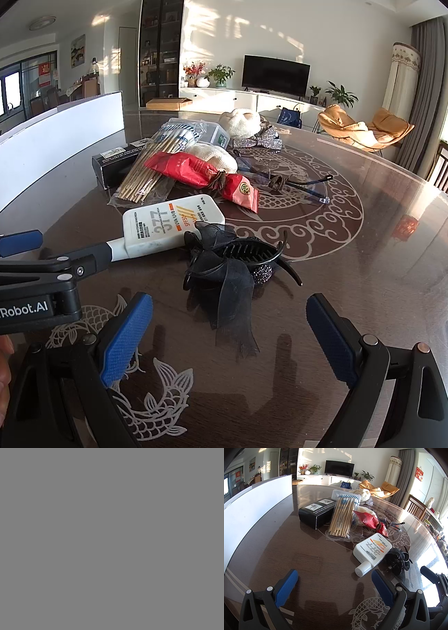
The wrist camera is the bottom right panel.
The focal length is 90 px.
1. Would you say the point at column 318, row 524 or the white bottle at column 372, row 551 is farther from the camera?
The point at column 318, row 524
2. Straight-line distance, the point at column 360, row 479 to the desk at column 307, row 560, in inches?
122.9 in
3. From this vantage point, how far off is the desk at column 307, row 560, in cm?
13.7 cm
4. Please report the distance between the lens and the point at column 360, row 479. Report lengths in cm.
238.3 cm
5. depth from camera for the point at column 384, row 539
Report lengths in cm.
17.4 cm
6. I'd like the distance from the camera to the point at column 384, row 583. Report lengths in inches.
3.0 in
